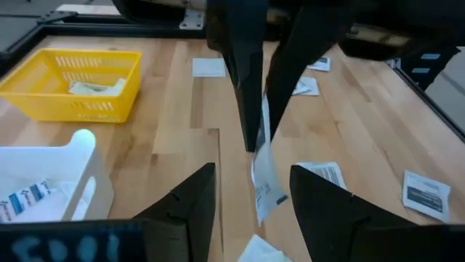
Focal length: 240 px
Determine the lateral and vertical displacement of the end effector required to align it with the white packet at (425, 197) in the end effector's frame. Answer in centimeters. right by 21.4 centimeters, down by 10.9 centimeters
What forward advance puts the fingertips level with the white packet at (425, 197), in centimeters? ~13.6 centimeters
